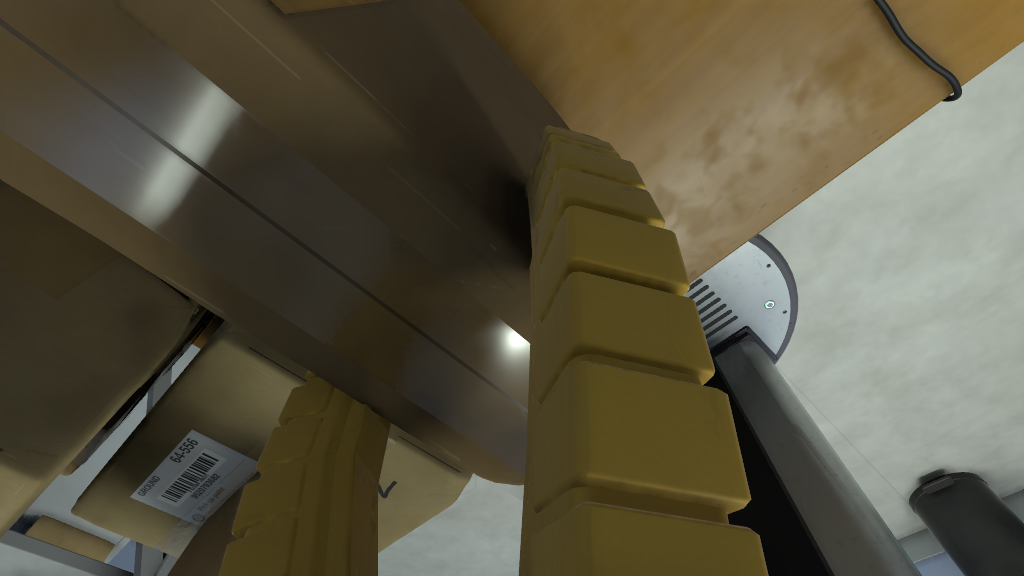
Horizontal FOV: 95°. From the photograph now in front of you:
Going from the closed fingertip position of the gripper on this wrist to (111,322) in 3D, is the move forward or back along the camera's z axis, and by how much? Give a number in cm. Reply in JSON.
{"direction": "forward", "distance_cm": 5.4}

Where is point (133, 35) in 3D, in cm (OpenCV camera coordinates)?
(-5.7, -3.8, 7.2)

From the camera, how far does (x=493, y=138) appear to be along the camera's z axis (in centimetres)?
13.1

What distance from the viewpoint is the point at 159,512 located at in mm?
293

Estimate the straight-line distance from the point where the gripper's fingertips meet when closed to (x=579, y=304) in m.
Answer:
0.088

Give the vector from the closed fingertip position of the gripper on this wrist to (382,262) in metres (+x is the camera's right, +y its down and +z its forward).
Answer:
(-0.026, -0.014, -0.048)

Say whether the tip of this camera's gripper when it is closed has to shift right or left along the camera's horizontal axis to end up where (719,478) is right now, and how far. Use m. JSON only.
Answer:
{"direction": "right", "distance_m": 0.019}

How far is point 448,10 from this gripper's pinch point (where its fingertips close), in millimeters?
164

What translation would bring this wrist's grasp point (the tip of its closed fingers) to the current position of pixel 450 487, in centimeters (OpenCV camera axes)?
(-3.7, 11.0, 14.2)

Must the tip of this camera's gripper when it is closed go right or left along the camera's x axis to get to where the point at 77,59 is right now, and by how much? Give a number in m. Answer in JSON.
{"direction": "left", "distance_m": 0.068}

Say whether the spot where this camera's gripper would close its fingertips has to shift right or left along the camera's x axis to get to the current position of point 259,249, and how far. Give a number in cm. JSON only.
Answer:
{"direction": "left", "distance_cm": 4.9}

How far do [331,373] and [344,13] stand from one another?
7.8 cm

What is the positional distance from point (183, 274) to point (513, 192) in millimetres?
71

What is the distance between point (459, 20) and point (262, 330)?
0.624ft

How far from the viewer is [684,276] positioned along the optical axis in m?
0.063

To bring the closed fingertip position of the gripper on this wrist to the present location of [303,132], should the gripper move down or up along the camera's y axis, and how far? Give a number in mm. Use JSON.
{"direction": "up", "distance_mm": 36}

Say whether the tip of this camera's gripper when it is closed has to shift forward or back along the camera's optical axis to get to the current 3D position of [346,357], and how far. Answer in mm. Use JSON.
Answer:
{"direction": "back", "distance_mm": 34}

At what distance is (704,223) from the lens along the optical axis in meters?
0.396

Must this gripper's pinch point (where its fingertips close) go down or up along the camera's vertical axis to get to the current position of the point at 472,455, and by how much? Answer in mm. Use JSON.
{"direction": "down", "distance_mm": 35}

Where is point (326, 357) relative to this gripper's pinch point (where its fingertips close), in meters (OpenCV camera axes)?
(-0.042, 0.006, -0.034)
